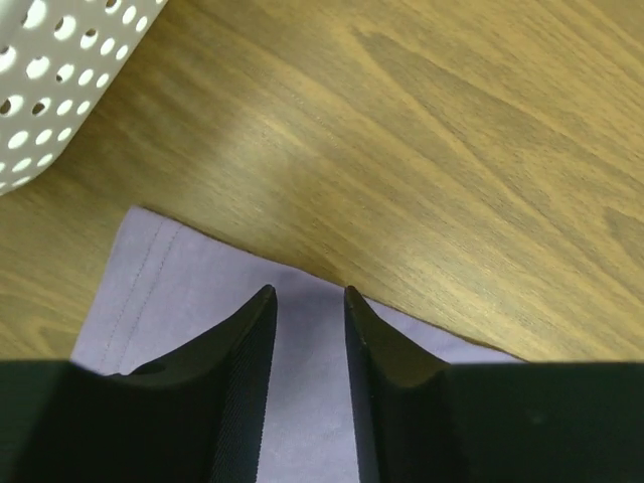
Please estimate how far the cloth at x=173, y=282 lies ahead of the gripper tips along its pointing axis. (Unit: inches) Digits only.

0.3

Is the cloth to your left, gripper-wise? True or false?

True.

